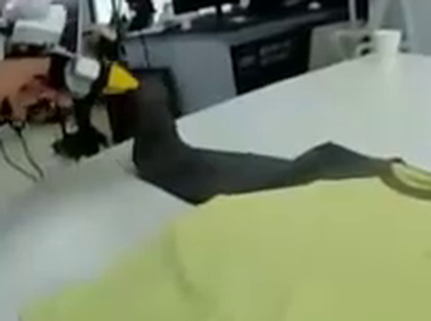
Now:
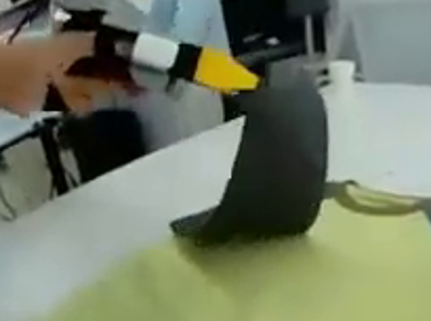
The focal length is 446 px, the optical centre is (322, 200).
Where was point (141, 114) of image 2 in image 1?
[178, 73]
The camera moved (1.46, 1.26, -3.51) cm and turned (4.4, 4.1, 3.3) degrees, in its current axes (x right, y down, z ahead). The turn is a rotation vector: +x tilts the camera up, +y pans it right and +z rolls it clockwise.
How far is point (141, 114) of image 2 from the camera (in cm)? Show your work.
Same point in image 1: (178, 73)
Lens distortion: too large to triangulate
Depth by eye ≈ 249.1 cm
